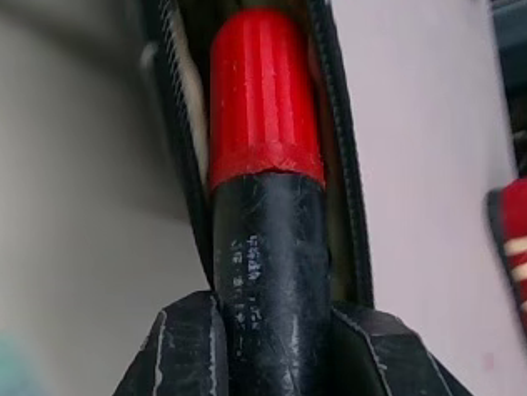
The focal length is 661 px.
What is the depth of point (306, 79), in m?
0.11
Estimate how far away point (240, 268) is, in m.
0.09
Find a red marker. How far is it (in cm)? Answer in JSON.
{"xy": [266, 96], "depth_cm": 10.5}
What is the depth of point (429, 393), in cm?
7.0
